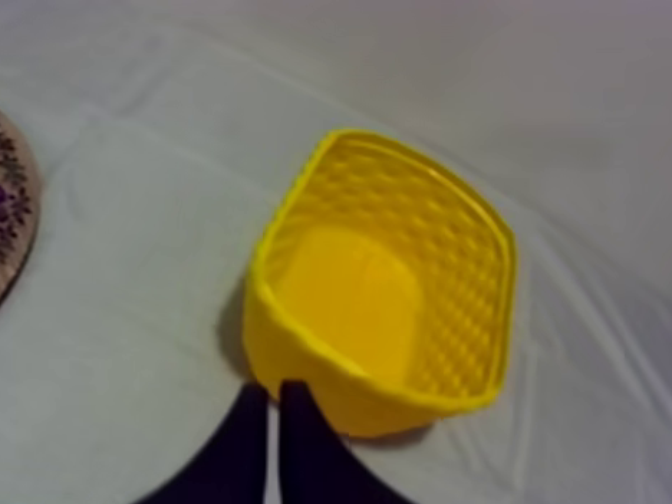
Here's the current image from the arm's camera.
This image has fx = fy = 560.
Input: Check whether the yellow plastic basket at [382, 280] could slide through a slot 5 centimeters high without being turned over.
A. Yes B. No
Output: B
